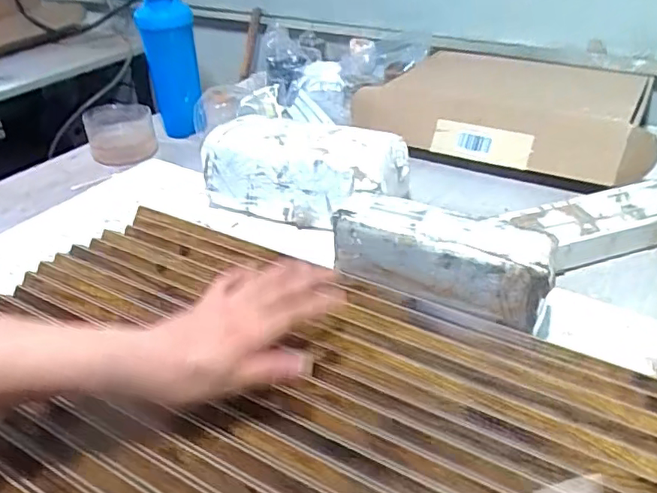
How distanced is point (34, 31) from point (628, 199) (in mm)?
2166

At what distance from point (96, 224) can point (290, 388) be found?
47.4cm

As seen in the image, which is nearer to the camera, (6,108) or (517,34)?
(517,34)

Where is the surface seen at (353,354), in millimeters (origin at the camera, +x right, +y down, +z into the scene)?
(21, 92, 485)

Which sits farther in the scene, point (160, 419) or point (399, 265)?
point (399, 265)

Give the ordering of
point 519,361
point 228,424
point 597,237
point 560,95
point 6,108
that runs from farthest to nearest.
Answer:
point 6,108 → point 560,95 → point 597,237 → point 519,361 → point 228,424

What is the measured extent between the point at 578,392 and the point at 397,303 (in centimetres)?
17.3

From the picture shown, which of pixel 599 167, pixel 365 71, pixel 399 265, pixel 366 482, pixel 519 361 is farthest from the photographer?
pixel 365 71

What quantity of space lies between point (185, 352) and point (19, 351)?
10.2 centimetres

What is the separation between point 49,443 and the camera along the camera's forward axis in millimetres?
415

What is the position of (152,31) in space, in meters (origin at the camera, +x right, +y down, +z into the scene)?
(-0.310, -0.378, 1.001)

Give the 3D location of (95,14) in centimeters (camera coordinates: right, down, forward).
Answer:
(-87.9, -87.4, 214.1)

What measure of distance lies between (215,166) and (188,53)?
1.239 ft

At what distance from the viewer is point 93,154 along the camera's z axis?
981 mm

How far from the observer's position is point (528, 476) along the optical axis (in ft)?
1.253

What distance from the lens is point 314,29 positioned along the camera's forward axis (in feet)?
4.958

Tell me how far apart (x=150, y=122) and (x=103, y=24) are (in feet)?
4.267

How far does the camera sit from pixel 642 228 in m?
0.651

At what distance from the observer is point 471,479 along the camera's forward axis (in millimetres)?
381

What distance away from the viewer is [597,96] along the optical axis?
2.804 feet

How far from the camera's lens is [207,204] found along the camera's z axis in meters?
0.801

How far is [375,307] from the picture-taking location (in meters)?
0.535
